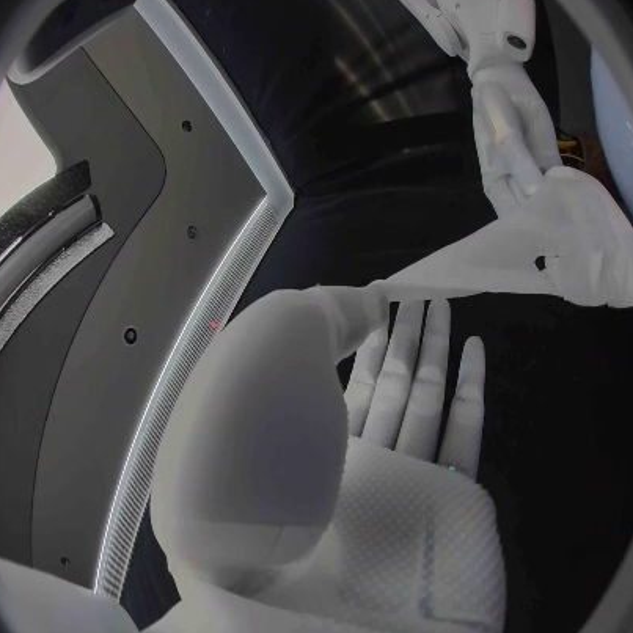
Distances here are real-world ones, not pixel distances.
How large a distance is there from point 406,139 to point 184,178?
4.053 ft

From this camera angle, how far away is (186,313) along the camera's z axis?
112.4 cm

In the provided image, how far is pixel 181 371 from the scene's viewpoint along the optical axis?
110.5 cm

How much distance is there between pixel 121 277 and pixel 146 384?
498 millimetres

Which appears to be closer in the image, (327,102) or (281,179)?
(327,102)

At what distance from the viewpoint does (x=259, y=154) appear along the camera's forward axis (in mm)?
1306

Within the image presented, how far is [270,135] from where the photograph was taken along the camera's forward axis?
131.4 centimetres

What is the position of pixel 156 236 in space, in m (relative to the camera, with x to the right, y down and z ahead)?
(-0.853, -0.358, 0.934)

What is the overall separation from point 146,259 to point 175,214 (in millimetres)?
255

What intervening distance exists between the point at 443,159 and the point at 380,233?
46.7cm

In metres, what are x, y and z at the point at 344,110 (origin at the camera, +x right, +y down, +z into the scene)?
(0.163, -0.943, 1.018)

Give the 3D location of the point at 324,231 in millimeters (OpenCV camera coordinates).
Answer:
(44, -385, 1182)

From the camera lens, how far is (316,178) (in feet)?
4.62

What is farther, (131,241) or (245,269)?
(245,269)

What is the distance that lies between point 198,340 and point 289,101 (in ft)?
4.29

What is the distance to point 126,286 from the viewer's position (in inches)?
33.23

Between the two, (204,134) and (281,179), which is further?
(281,179)

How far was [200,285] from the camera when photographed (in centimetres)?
116.9

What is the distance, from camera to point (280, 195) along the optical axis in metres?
1.47

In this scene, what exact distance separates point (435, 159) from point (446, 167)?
72mm

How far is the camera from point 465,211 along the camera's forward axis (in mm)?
714
